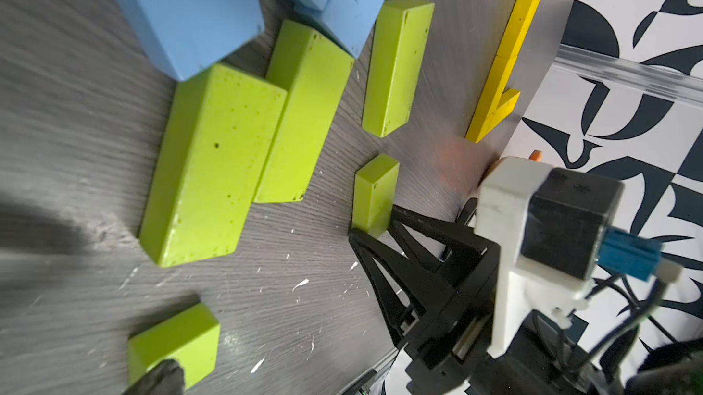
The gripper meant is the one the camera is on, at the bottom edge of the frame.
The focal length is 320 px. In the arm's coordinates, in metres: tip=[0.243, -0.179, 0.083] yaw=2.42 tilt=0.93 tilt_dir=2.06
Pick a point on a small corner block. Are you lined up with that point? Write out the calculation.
Small corner block: at (182, 340)
Where the gripper would land if lowered straight down: (192, 253)
Error right in the image ≈ -0.020 m
Error up in the image ≈ -0.020 m
Image right, in the arm's axes = (cos(yaw), sin(yaw)) = (cos(2.42), sin(2.42)) = (-0.751, 0.661)
Image up, in the arm's axes = (-sin(yaw), cos(yaw)) = (-0.661, -0.751)
Move = error right × image right + error up × image up = -0.020 × (-0.751, 0.661) + (-0.020) × (-0.661, -0.751) = (0.028, 0.002) m
New position = tip + move = (0.243, -0.179) + (0.028, 0.002) = (0.271, -0.177) m
Length of the move = √(0.028² + 0.002²) = 0.028 m
Lined up (within 0.02 m)? 0.028 ≥ 0.02, so no
